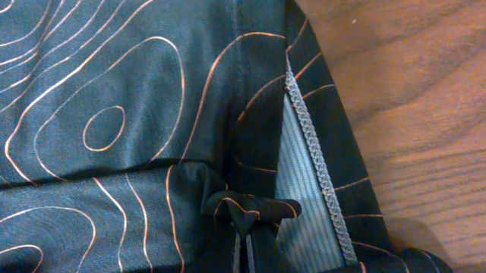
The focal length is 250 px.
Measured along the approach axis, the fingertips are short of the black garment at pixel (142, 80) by 0.036 metres.
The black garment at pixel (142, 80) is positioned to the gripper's left.
